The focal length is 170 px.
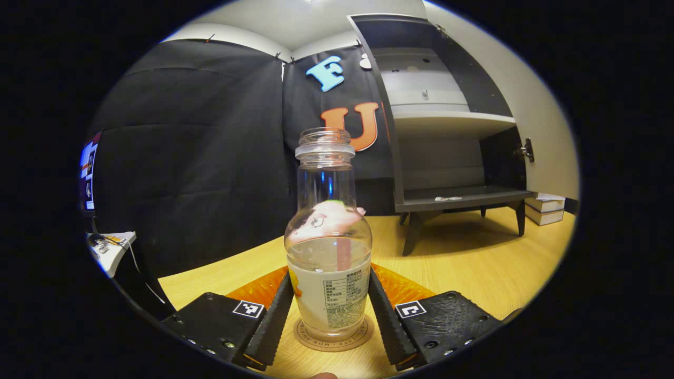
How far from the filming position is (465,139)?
40.0cm

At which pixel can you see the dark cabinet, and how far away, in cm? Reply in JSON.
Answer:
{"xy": [447, 126], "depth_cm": 29.7}

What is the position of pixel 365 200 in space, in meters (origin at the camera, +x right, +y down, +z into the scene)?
(0.128, 0.043, 0.722)

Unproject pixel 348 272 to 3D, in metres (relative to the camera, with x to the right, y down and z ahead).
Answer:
(0.007, 0.054, 0.089)

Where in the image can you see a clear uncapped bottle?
[327,247]

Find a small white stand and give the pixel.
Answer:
(110,247)

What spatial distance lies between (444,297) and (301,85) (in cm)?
116.4

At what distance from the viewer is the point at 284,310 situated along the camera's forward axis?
84 mm

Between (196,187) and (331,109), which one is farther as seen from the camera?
(331,109)

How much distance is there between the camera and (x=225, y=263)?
1.049 ft

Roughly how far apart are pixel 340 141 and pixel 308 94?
0.96 metres

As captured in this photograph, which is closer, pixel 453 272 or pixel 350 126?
pixel 453 272

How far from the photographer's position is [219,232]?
2.029 ft

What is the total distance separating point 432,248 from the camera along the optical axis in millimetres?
340

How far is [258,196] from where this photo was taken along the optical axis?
75.8 cm

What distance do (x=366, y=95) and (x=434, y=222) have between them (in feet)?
2.37

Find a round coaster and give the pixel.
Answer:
[308,340]

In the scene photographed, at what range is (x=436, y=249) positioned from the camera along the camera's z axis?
0.33 meters

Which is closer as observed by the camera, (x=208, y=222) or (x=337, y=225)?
(x=337, y=225)

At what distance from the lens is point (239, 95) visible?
0.64 metres

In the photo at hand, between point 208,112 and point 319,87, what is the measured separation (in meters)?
0.63
